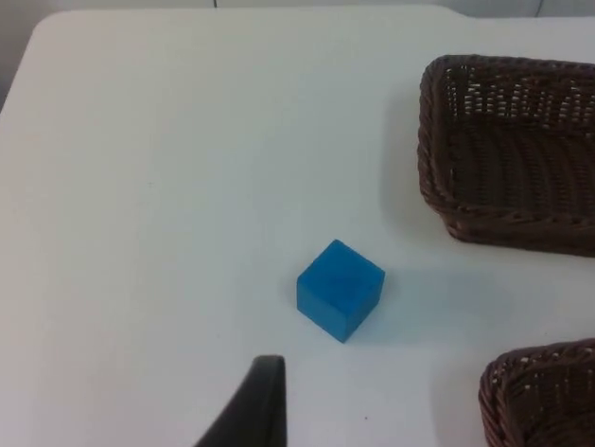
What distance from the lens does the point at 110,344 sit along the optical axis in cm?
45.8

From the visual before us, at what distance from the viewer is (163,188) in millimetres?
549

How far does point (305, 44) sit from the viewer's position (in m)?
0.673

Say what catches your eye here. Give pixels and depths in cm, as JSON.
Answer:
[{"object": "blue cube", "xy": [341, 290], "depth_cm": 43.0}]

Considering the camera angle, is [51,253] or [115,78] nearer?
[51,253]

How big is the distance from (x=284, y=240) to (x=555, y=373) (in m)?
0.239

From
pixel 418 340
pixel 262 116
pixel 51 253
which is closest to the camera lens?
pixel 418 340

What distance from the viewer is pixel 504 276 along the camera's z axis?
49.1 centimetres

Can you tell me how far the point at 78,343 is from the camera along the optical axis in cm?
45.9

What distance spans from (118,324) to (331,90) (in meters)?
0.329

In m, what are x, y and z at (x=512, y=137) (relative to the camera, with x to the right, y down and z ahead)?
(0.207, -0.083, 0.564)

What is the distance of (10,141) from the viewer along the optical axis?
1.923 feet

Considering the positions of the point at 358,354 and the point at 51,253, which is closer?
the point at 358,354

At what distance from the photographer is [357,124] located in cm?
59.7

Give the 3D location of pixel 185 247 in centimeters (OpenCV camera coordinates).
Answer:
(-9.8, 2.1, 51.1)

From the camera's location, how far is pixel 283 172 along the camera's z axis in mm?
560

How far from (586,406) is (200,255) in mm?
423

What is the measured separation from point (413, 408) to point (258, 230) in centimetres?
20.1
